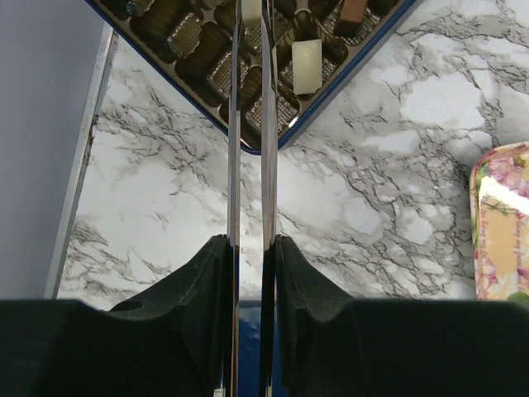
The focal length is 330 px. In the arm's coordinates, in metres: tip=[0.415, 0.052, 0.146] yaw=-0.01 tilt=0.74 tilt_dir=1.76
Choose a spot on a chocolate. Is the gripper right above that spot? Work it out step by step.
Chocolate: pixel (344, 28)
Where the gripper would land: (285, 202)
Offset right in the picture: about 0.043 m
Offset up in the picture: about 0.123 m
Picture right, in the arm's axes = (cos(yaw), sin(yaw)) = (cos(-0.01), sin(-0.01)) = (1.000, -0.010)
Picture up, in the arm's axes = (-sin(yaw), cos(yaw)) = (0.010, 1.000)
Move = offset right * picture right + offset up * picture up = 0.043 * (1.000, -0.010) + 0.123 * (0.010, 1.000) = (0.044, 0.123) m
Goal = tip + move = (0.415, 0.052) + (0.044, 0.123) = (0.459, 0.175) m
Distance to move = sqrt(0.044^2 + 0.123^2) = 0.131 m
Lined up (within 0.02 m)? 0.131 >= 0.02, so no
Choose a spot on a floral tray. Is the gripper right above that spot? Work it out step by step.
Floral tray: pixel (500, 175)
Where the gripper would land: (285, 202)
Offset right in the picture: about 0.161 m
Offset up in the picture: about 0.026 m
Picture right, in the arm's axes = (cos(yaw), sin(yaw)) = (cos(-0.01), sin(-0.01)) = (1.000, -0.010)
Picture up, in the arm's axes = (-sin(yaw), cos(yaw)) = (0.010, 1.000)
Move = offset right * picture right + offset up * picture up = 0.161 * (1.000, -0.010) + 0.026 * (0.010, 1.000) = (0.161, 0.024) m
Goal = tip + move = (0.415, 0.052) + (0.161, 0.024) = (0.576, 0.076) m
Distance to move = sqrt(0.161^2 + 0.024^2) = 0.163 m
Lined up (within 0.02 m)? 0.163 >= 0.02, so no
